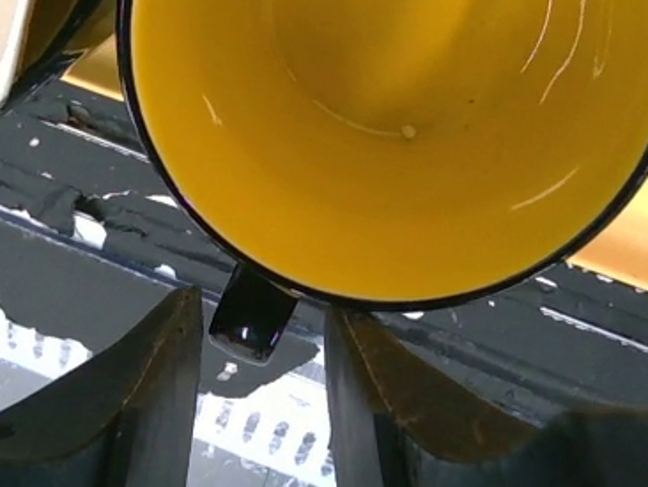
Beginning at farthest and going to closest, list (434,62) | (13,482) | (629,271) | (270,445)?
(270,445) > (629,271) > (434,62) > (13,482)

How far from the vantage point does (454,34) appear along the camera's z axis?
177 mm

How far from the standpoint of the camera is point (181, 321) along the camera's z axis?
120mm

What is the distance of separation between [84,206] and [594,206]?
172 mm

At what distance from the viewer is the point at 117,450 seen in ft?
0.222

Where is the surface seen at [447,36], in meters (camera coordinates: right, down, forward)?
(0.031, -0.053, 0.178)

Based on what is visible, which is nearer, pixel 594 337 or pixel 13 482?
pixel 13 482

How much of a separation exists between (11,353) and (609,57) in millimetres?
238

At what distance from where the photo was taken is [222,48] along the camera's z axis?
14.8 centimetres

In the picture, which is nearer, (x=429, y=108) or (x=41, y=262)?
(x=429, y=108)

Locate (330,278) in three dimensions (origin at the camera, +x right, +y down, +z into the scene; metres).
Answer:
(0.001, 0.006, 0.129)

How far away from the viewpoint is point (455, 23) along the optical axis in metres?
0.176

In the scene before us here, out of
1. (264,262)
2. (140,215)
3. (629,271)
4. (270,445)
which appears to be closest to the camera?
(264,262)

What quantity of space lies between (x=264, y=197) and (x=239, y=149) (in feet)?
0.040

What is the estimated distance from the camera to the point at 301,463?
27.1cm

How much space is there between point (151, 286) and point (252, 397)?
0.057m

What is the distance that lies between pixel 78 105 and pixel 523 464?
20.6 centimetres

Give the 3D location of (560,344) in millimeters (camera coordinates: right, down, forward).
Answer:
(75, 32, 229)

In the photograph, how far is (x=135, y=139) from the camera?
21.9 cm

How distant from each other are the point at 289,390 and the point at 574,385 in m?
0.096

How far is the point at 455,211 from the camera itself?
0.142 meters

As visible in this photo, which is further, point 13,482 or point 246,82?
point 246,82

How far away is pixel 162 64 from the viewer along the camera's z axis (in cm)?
12.3
